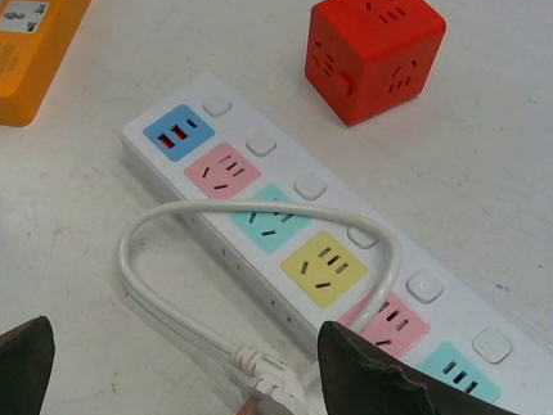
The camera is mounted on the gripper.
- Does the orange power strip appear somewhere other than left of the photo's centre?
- no
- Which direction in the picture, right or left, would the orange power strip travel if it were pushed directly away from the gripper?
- left
